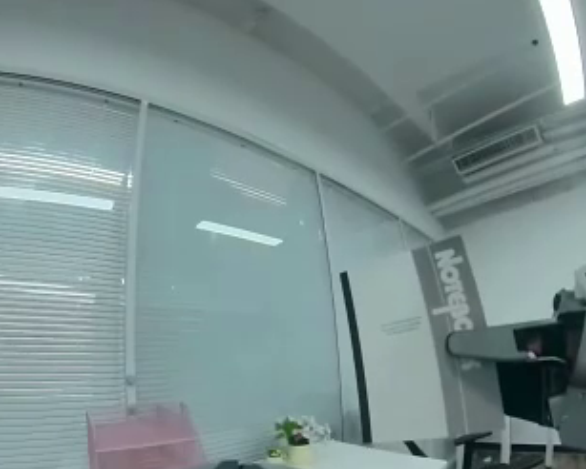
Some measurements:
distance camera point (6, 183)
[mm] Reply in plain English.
The camera sees point (6, 183) at a depth of 728 millimeters.
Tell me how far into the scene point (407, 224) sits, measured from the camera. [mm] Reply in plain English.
In camera coordinates, point (407, 224) has a depth of 2859 millimeters.
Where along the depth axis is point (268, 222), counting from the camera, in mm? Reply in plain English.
The distance between the lens and point (268, 222) is 1491 millimeters.
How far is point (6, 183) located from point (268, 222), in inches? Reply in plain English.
The vector from point (6, 183) to point (268, 222) has a length of 44.4 inches.
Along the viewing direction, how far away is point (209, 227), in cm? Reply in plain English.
The range from the camera to point (209, 227) is 122.6 centimeters.
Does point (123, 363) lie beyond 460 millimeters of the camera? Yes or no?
Yes.
